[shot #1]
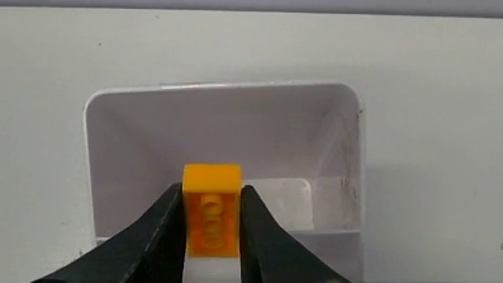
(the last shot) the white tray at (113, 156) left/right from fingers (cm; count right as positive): -4
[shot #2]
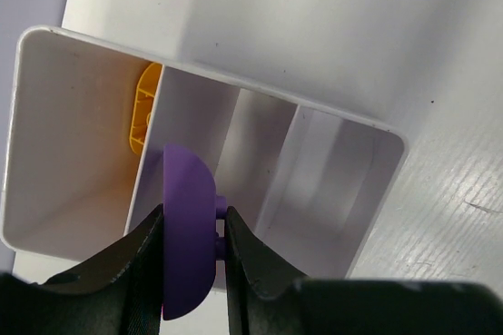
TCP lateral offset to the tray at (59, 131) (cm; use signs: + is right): -6
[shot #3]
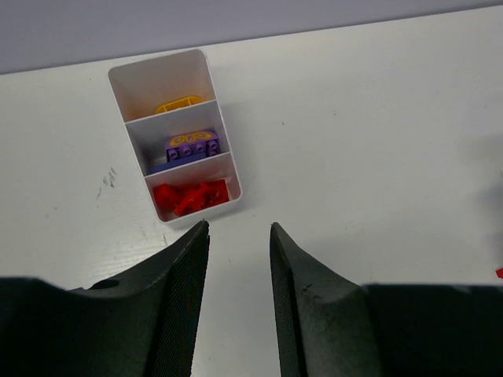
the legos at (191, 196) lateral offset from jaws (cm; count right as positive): -6
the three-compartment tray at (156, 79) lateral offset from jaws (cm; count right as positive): -9
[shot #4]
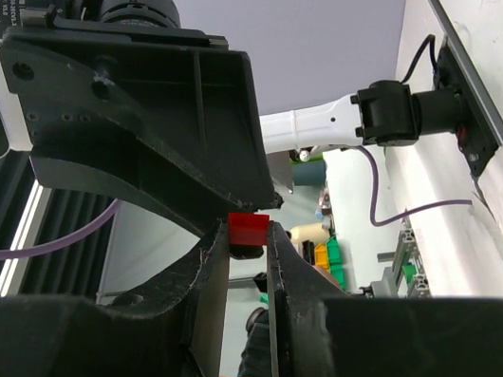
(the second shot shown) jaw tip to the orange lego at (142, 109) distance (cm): 8
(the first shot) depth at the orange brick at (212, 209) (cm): 12
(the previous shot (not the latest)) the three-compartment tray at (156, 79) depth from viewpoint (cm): 32
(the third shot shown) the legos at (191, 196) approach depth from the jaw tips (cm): 13
